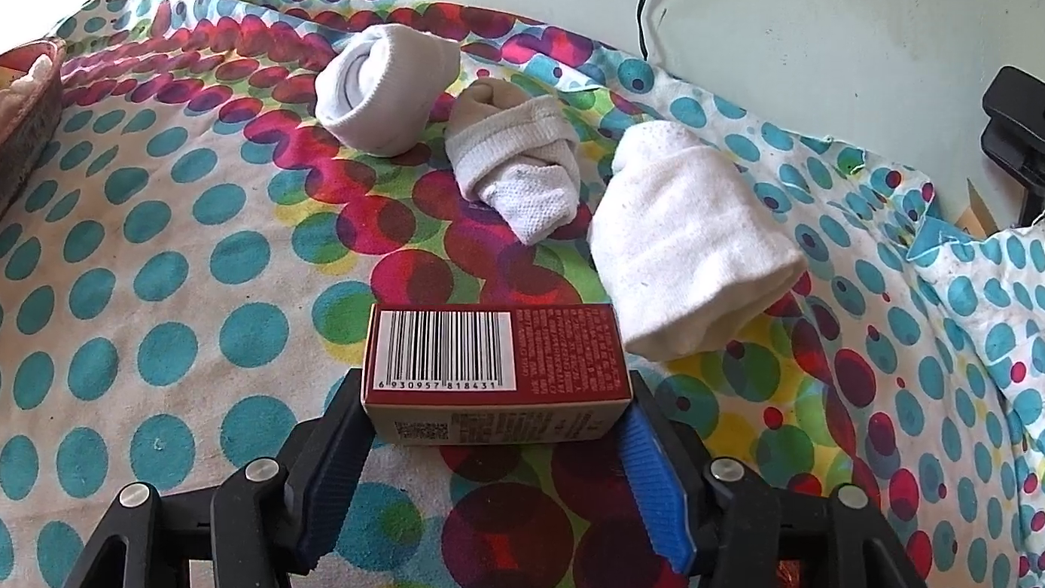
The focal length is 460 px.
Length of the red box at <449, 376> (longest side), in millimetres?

61 millimetres

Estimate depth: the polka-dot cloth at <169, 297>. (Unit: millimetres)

137 millimetres

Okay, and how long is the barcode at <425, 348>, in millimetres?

32 millimetres

